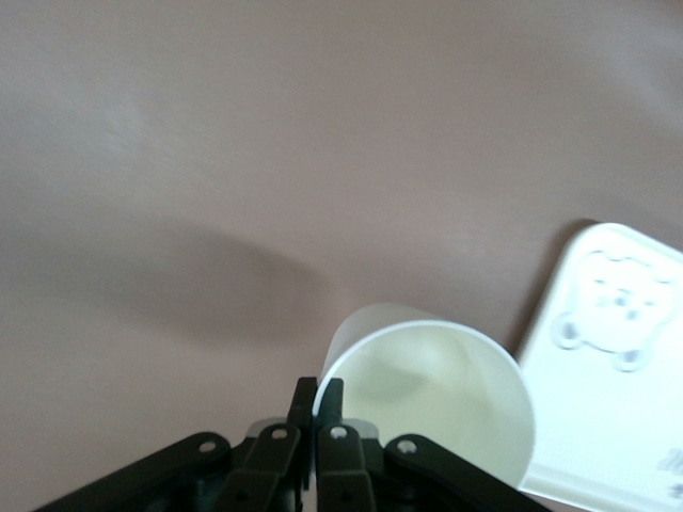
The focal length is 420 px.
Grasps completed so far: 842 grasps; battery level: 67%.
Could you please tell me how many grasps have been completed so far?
So far, 842 grasps have been completed.
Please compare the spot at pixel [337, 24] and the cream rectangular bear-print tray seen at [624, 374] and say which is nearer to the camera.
the spot at pixel [337, 24]
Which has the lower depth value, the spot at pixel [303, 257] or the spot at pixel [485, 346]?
the spot at pixel [485, 346]
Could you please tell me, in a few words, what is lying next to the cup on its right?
A white bear-print tray
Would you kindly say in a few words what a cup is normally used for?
Holding drinks
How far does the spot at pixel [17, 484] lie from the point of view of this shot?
approximately 27.9 cm
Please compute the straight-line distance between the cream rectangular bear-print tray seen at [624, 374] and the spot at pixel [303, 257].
approximately 28.1 cm
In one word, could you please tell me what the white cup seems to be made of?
Plastic
